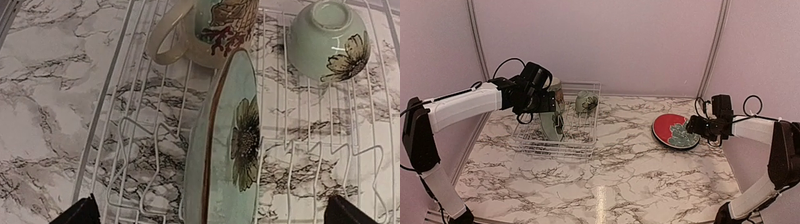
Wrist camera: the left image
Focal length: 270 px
On which side, left or right, of the fingers is the small pale green bowl at (328, 40)? Answer in a sentence.

To grasp the small pale green bowl at (328, 40), the jaws have to slide right.

After going 5.5 inches forward, am I still short of the small pale green bowl at (328, 40)? Answer yes or no.

yes

